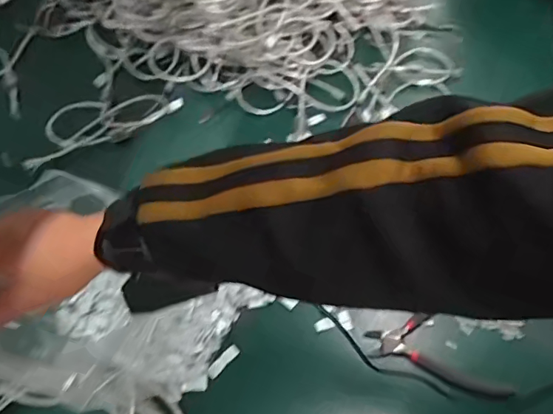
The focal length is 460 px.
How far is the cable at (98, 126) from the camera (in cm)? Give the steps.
Opposite edges: (22, 162), (179, 109)
Real span ≈ 22.7 cm
Span in pixels = √((179 − 22)² + (162 − 109)²) = 166 px
Depth = focal length × real span ÷ span in pixels = 460 × 22.7 ÷ 166 = 62.9 cm
